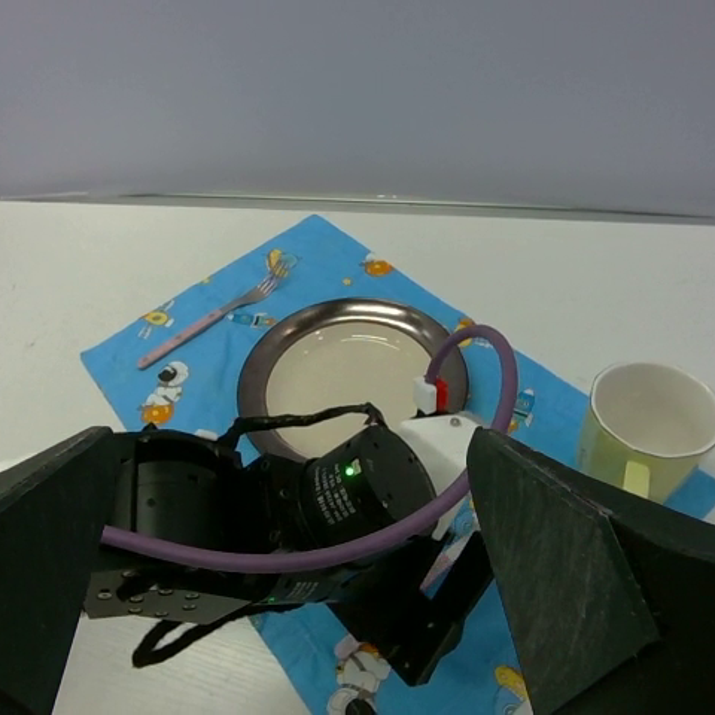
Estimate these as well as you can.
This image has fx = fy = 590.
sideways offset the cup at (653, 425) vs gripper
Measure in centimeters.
Something like 27.9 cm right.
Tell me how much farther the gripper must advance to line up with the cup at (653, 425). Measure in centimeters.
Around 17.2 cm forward.
